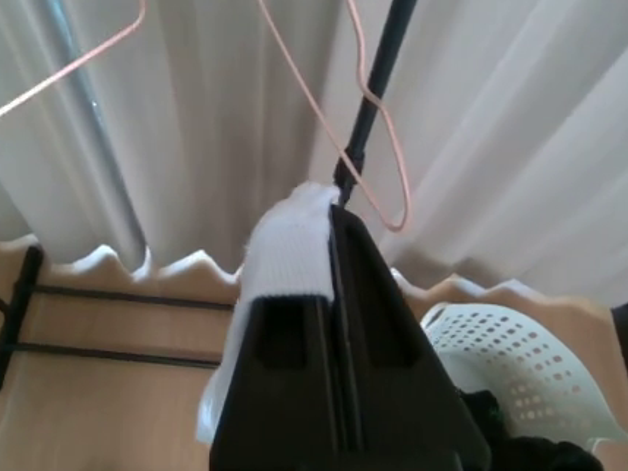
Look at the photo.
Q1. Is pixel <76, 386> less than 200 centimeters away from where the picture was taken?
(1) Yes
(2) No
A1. 1

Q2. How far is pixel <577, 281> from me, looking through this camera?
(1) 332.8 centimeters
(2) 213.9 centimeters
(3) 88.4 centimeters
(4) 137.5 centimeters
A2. 4

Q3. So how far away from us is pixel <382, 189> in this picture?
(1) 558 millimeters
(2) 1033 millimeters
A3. 2

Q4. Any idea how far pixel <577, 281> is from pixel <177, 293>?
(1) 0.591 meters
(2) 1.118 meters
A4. 2

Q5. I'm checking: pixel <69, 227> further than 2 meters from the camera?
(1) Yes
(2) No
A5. 2

